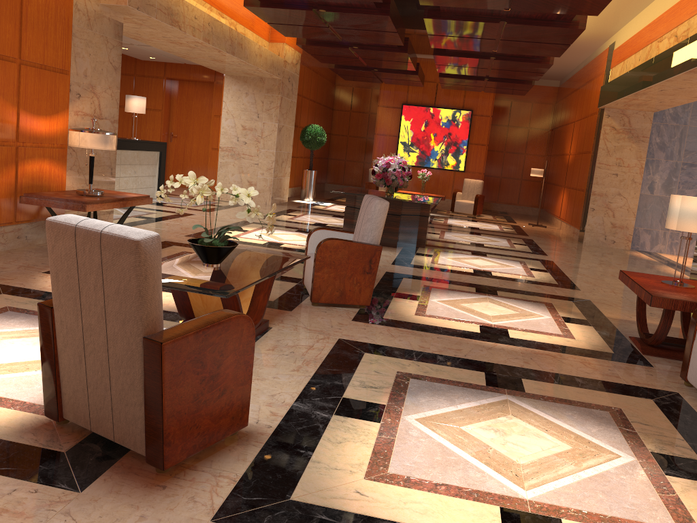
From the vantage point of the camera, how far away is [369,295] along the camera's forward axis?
5214 mm

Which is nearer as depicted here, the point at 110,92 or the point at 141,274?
the point at 141,274

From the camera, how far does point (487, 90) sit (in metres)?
15.6

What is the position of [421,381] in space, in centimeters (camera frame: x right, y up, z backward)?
(45, -88, -368)

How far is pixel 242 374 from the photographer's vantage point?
8.74 feet

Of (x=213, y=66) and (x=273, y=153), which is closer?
(x=213, y=66)

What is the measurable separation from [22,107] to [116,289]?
15.2 ft

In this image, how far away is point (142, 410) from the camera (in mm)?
2342

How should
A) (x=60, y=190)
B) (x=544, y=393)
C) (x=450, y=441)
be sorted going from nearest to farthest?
(x=450, y=441)
(x=544, y=393)
(x=60, y=190)

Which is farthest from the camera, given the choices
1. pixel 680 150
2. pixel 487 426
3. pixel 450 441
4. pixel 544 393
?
pixel 680 150

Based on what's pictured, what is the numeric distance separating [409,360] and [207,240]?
154cm

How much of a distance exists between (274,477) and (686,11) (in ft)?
26.8

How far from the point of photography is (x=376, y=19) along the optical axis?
8.77m

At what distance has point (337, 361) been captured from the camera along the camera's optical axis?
3.88 m

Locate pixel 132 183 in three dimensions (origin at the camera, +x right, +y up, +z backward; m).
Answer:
(-4.04, 1.01, -11.26)

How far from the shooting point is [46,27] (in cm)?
617

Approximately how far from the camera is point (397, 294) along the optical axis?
5.96 metres

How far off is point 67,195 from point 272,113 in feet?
24.6

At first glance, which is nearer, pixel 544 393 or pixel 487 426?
pixel 487 426

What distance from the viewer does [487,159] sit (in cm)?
1908

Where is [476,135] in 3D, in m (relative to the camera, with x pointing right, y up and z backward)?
(3.60, 2.85, -16.94)

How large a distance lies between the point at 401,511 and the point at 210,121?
45.7 feet

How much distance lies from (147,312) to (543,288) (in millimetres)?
5728
